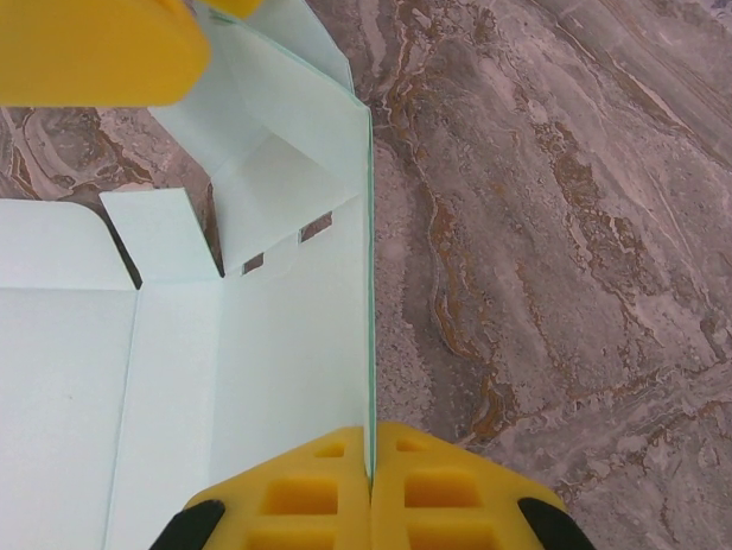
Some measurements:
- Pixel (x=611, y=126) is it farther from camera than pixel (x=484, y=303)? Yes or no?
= yes
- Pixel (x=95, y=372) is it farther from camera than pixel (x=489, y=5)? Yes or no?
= no
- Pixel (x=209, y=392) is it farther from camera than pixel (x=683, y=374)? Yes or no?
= no
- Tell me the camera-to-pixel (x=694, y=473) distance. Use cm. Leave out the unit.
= 23.5
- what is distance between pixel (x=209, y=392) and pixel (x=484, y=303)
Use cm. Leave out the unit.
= 14.0
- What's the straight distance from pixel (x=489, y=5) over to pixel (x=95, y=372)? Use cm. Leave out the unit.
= 31.4
